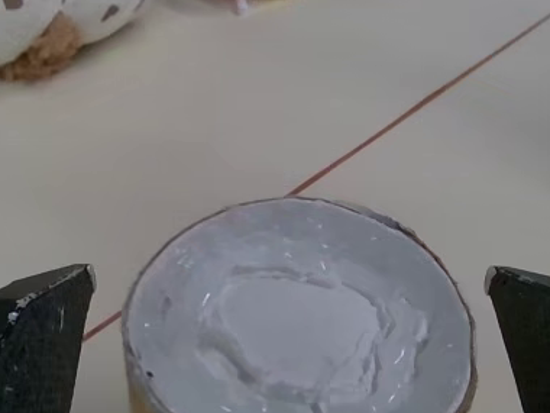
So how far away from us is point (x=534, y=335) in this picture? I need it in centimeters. 9 cm
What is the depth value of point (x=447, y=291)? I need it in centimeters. 9 cm
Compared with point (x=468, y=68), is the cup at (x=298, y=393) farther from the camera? No
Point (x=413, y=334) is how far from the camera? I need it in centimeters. 8 cm
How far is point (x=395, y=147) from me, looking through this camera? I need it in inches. 10 in
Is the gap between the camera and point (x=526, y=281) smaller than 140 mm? Yes
